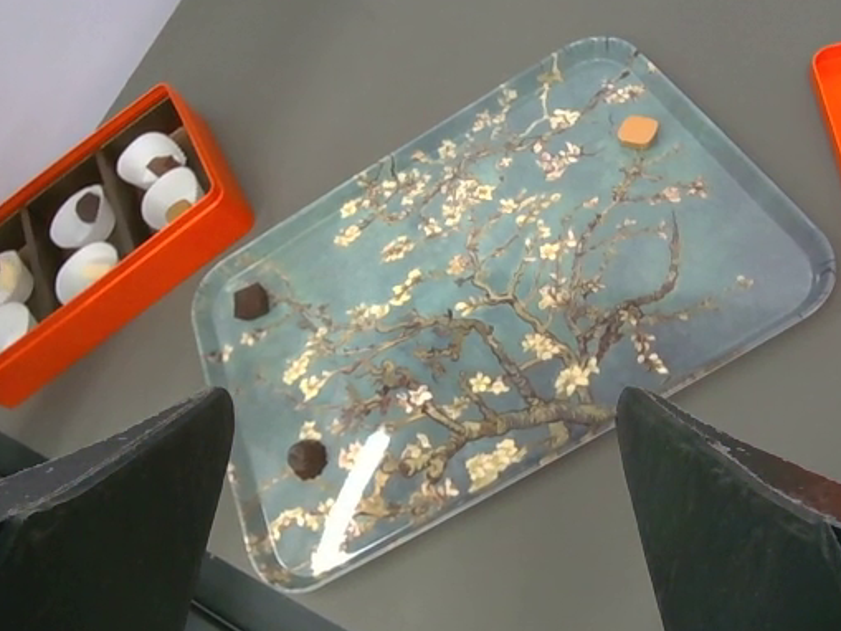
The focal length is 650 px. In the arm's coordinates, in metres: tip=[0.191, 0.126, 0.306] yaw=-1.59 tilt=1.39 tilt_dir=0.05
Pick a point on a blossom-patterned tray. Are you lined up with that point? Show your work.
Blossom-patterned tray: pixel (517, 268)
Going straight down, the gripper lands at: (595, 563)
Error right in the picture ≈ -0.033 m
Error up in the picture ≈ 0.212 m
Picture right, in the arm's axes = (cos(yaw), sin(yaw)) = (cos(-1.59), sin(-1.59)) = (-0.019, -1.000)
Picture up, in the arm's axes = (-sin(yaw), cos(yaw)) = (1.000, -0.019)
Move = error right × picture right + error up × picture up = -0.033 × (-0.019, -1.000) + 0.212 × (1.000, -0.019) = (0.213, 0.029) m
New position = tip + move = (0.191, 0.126) + (0.213, 0.029) = (0.404, 0.155) m
Length of the move = √(0.213² + 0.029²) = 0.215 m
Lined up (within 0.02 m)? 0.215 ≥ 0.02, so no
